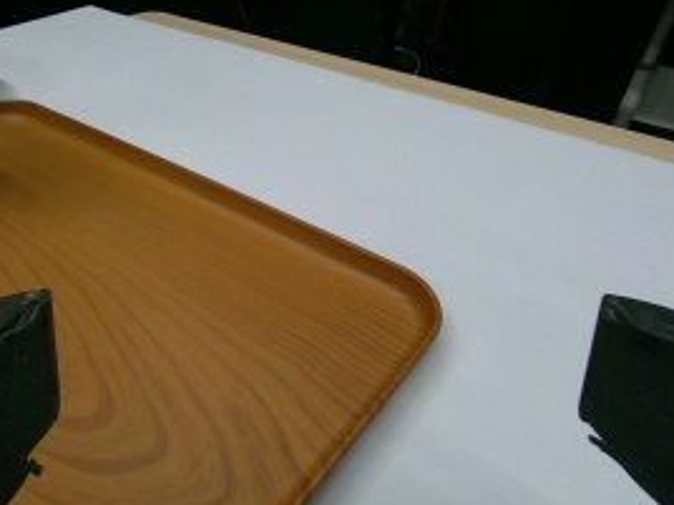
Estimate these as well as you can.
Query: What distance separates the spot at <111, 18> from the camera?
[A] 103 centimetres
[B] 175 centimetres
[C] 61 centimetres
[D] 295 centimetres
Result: [C] 61 centimetres
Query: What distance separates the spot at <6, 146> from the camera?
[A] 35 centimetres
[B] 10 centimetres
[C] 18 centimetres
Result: [A] 35 centimetres
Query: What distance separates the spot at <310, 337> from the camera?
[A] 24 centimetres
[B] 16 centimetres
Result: [A] 24 centimetres
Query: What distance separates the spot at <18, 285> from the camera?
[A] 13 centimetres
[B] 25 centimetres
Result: [B] 25 centimetres
